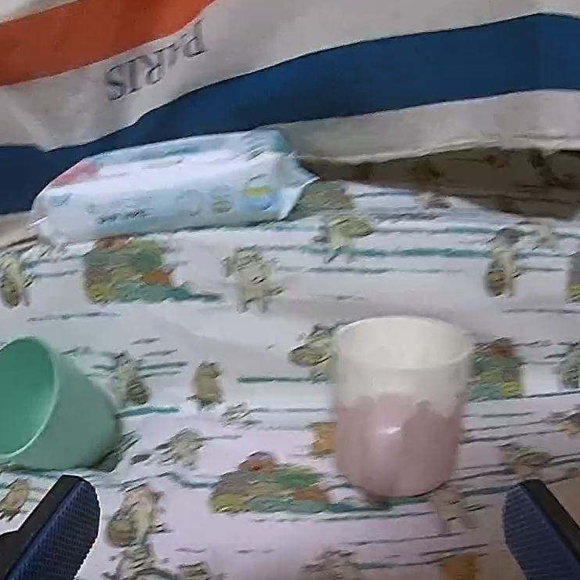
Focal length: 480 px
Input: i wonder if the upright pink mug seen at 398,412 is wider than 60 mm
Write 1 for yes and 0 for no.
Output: 1
